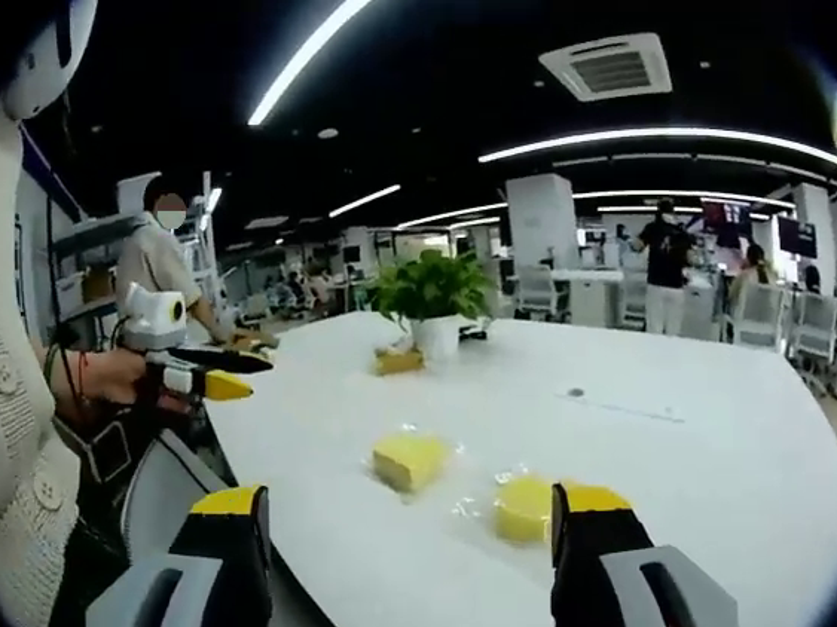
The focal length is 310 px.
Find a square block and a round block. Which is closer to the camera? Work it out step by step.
Square block: at (408, 459), depth ≈ 41.3 cm
Round block: at (527, 508), depth ≈ 29.1 cm
Compare the depths: 29.1 < 41.3
Closer to the camera: round block
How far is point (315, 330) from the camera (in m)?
1.701
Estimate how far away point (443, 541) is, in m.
0.310
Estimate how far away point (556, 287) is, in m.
3.221
